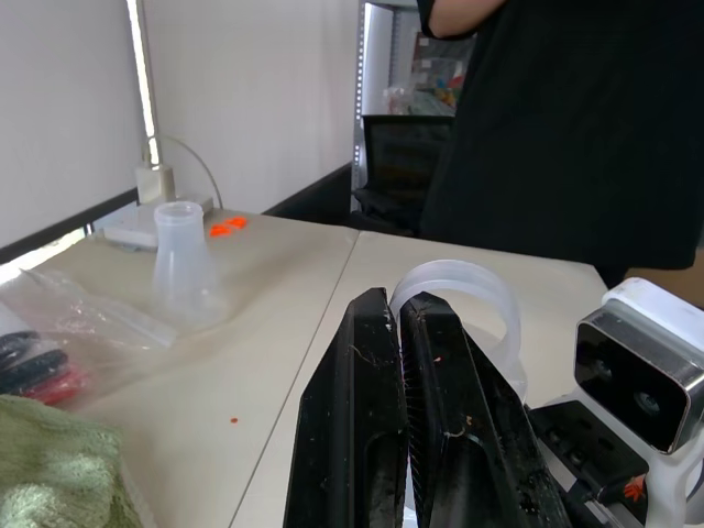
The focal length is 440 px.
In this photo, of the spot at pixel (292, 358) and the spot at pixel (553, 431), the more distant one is the spot at pixel (292, 358).
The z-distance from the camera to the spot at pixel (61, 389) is 358 mm.
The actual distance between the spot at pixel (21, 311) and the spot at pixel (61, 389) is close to 80 mm.
